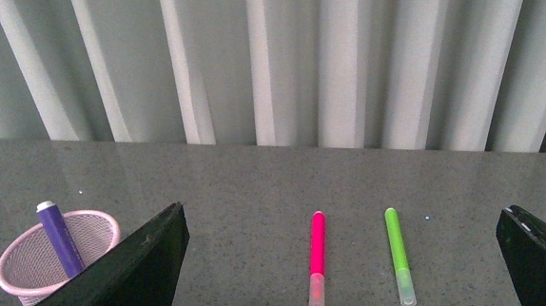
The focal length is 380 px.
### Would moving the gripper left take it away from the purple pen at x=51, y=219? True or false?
False

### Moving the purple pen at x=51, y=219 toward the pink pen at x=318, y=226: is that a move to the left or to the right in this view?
right

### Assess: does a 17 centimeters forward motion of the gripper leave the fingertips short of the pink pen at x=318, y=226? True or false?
True

